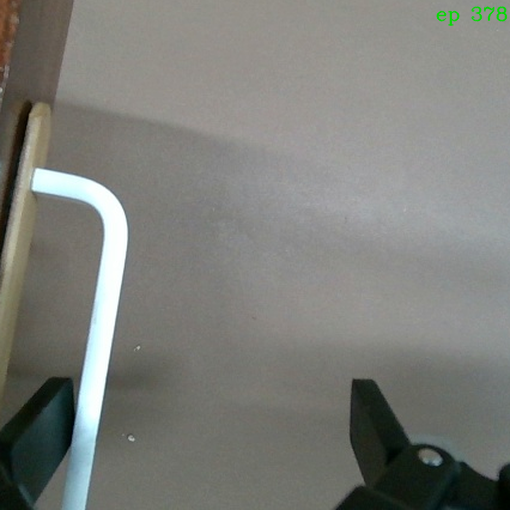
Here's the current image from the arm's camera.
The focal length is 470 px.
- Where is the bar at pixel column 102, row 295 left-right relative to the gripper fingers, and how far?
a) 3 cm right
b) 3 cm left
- b
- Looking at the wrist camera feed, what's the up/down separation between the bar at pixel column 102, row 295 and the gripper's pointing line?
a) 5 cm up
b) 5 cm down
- a
